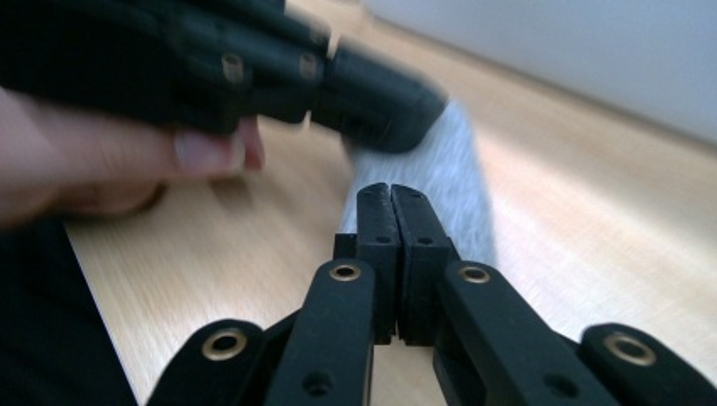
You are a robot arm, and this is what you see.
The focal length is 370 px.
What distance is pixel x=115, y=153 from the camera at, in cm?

approx. 9.9 cm

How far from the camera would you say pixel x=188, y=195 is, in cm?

approx. 16.9 cm

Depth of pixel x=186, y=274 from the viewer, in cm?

approx. 14.4 cm

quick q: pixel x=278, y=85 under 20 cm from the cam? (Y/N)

Y

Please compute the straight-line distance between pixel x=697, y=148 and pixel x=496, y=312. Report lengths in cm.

approx. 14.9 cm

